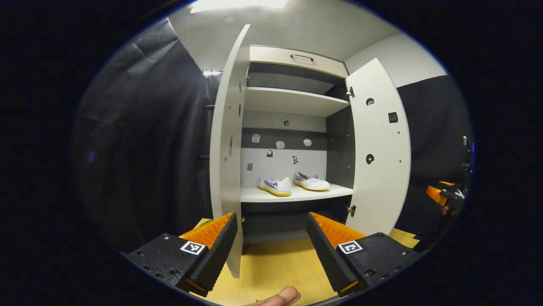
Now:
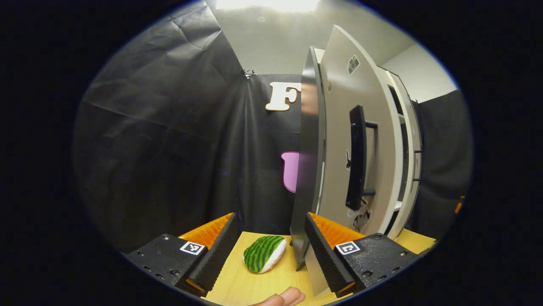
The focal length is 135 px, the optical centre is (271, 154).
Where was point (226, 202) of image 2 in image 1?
[185, 191]
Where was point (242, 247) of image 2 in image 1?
hidden
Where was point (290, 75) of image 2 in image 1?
hidden
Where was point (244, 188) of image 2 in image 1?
[201, 180]
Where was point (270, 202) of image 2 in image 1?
hidden
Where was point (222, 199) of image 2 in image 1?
[181, 189]
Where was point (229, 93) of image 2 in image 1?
[184, 93]
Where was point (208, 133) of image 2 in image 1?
[162, 130]
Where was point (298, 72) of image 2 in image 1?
hidden
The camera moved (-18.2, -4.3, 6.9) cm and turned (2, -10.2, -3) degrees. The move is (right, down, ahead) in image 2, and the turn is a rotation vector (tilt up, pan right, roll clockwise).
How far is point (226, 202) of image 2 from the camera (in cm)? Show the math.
Match in image 1: (185, 191)
Lens distortion: too large to triangulate
Depth by eye ≈ 80.4 cm
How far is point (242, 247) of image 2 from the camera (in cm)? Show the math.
Match in image 1: hidden, so can't triangulate
Depth by eye ≈ 54.4 cm
